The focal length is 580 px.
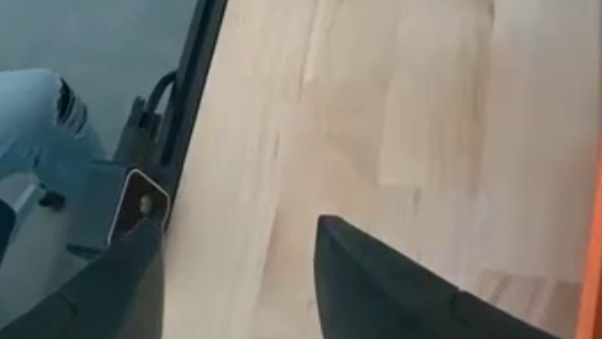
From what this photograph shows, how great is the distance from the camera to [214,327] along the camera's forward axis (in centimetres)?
28.3

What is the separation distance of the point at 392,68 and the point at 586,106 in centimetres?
8.9

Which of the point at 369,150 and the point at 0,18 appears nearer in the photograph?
the point at 369,150

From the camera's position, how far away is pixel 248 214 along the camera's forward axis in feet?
0.99

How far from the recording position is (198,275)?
0.29 meters

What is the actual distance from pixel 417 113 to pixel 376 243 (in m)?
0.22

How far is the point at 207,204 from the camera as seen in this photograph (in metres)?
0.31

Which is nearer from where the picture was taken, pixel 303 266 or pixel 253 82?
pixel 303 266

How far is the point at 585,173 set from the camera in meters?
0.28

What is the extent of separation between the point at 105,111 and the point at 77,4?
0.40 meters

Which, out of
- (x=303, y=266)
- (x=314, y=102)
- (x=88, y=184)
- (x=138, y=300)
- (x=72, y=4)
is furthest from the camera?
(x=72, y=4)

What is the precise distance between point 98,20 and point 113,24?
0.05 meters

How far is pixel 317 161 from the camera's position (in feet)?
1.00

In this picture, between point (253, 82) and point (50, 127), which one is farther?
point (50, 127)

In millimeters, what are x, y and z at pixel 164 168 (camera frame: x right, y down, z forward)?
(-77, 0, 316)

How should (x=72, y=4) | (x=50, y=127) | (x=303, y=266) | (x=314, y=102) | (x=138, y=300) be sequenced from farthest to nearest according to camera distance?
(x=72, y=4) > (x=50, y=127) > (x=314, y=102) > (x=303, y=266) > (x=138, y=300)

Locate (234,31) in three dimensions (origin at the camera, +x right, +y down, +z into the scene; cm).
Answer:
(-4.1, -8.4, 34.7)

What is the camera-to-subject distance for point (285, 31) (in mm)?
340

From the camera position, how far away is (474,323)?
2.84 inches

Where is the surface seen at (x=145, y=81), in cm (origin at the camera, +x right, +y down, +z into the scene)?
(-38.8, -21.9, 138.6)

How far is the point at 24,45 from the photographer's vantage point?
1523 millimetres

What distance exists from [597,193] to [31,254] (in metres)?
1.18
